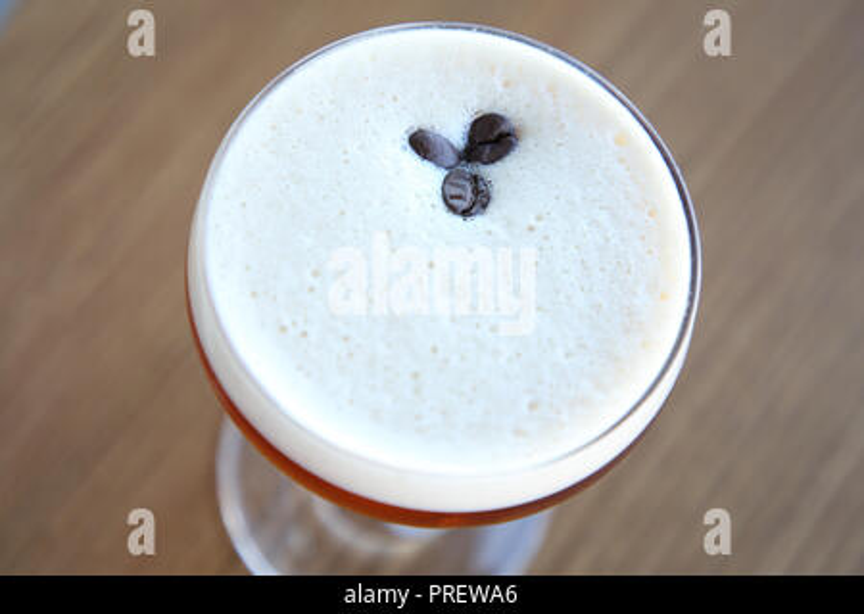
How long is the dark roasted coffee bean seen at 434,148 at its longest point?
10 millimeters.
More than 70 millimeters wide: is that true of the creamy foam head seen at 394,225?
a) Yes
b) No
a
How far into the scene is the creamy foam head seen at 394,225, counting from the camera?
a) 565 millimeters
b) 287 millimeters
b
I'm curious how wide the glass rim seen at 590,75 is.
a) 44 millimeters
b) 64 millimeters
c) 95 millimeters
c
